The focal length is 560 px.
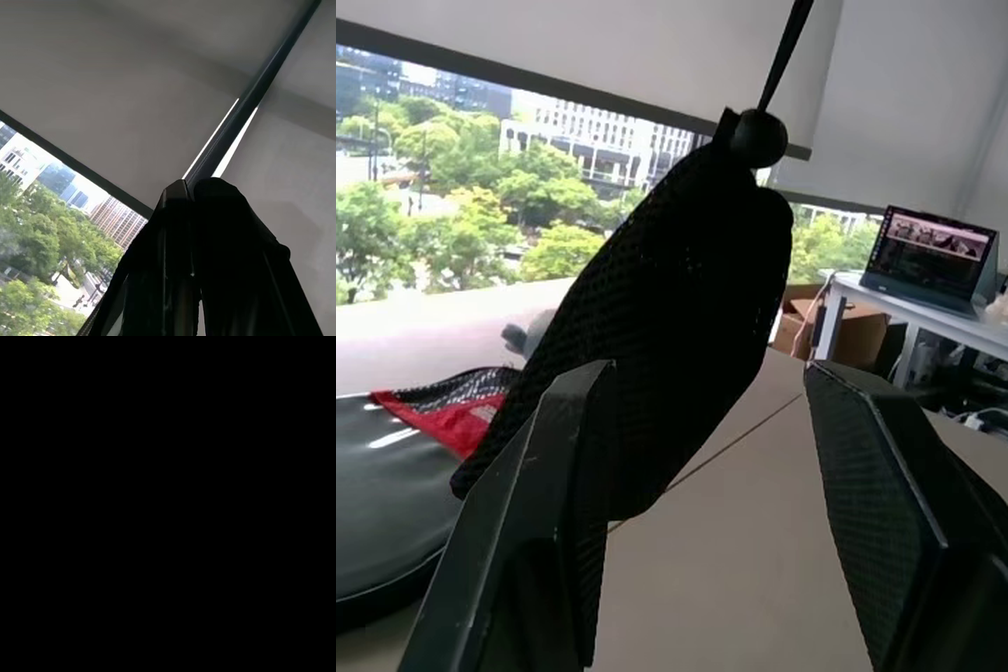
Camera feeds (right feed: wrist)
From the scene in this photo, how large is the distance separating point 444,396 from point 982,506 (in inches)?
14.29

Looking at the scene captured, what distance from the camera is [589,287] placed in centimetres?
14.6

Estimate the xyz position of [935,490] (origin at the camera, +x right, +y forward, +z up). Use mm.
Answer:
(31, 65, -18)

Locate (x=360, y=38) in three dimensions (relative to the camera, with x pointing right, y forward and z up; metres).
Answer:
(-0.294, 0.517, 0.282)

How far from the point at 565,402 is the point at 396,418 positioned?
31.4 cm

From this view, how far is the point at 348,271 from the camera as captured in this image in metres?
0.795

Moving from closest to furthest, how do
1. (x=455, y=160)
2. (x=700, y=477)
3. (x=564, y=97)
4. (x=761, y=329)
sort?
(x=761, y=329) < (x=700, y=477) < (x=564, y=97) < (x=455, y=160)

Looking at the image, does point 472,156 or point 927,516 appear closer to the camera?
point 927,516

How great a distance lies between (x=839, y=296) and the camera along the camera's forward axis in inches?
46.56

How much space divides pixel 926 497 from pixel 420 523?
27.3cm

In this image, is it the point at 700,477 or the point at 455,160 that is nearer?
the point at 700,477

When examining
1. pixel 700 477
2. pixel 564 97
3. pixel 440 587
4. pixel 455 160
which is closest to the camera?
pixel 440 587

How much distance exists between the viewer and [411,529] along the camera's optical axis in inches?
10.64

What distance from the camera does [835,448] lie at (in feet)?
0.291

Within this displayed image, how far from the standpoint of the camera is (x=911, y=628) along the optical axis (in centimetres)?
6.4

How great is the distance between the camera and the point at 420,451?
322mm

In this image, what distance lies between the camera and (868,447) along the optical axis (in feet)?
0.244

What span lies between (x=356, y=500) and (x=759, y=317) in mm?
243

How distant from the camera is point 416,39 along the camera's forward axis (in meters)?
0.555

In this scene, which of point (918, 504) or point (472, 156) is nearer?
point (918, 504)

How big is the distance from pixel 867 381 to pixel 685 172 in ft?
0.269

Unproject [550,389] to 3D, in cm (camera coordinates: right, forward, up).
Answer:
(-1.8, 8.1, -0.8)

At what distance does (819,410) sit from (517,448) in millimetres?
54
